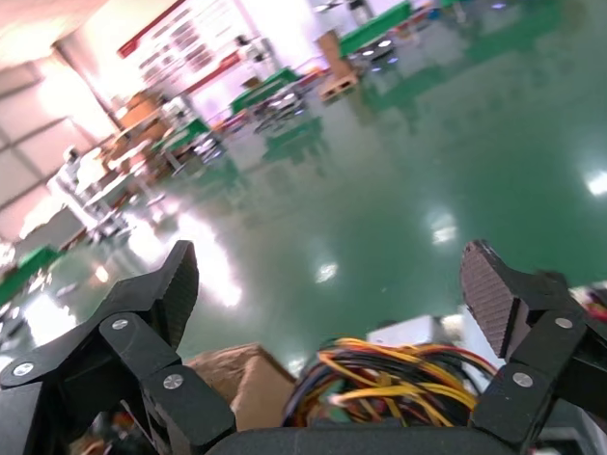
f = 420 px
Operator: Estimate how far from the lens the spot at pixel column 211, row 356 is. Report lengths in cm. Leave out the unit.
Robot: 44.3
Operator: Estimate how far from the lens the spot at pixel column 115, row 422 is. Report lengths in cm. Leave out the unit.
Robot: 41.6
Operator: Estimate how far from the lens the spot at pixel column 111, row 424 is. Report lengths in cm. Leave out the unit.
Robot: 40.3
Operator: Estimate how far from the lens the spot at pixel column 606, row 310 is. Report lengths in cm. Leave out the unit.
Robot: 28.6
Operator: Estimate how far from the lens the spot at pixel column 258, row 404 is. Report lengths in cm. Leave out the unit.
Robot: 37.2
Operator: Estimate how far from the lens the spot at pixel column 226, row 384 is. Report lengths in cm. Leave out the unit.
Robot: 43.6
